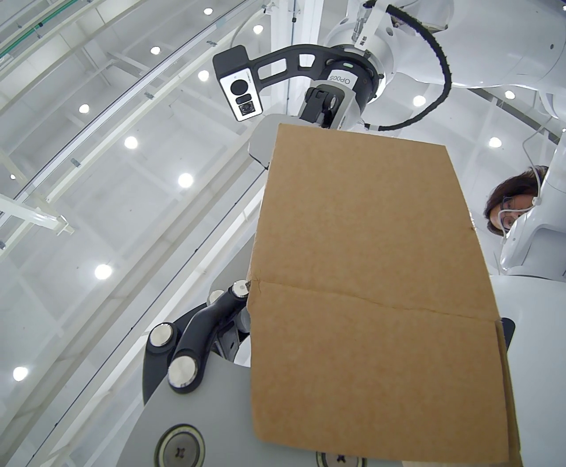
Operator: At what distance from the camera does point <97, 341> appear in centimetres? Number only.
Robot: 340
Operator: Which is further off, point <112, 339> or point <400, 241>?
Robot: point <112, 339>
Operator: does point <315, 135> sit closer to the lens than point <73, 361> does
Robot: yep
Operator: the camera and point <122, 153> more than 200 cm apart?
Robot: yep
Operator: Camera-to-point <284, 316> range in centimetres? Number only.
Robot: 6
